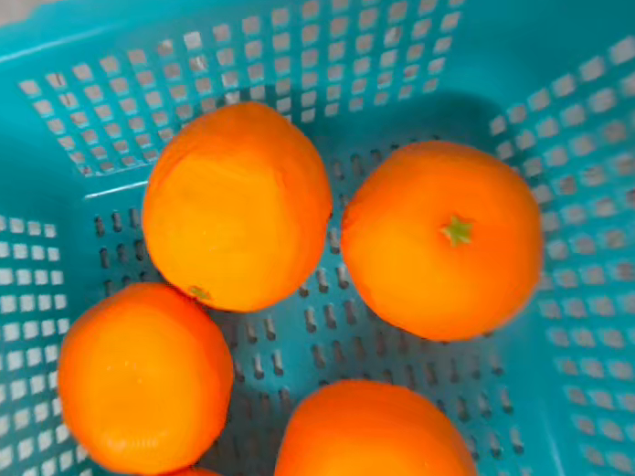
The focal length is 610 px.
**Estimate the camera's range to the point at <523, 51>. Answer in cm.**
27.1 centimetres from the camera.

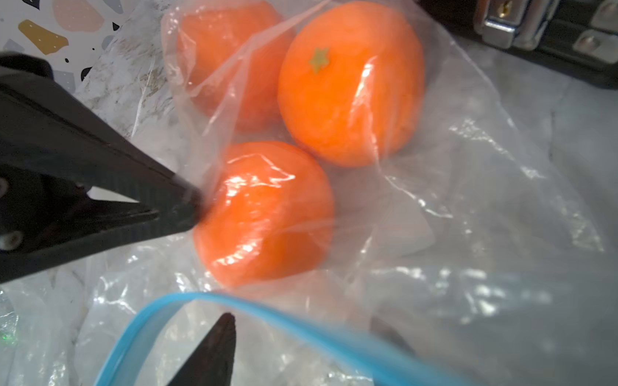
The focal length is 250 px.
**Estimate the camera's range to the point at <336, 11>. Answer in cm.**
11.7 centimetres from the camera.

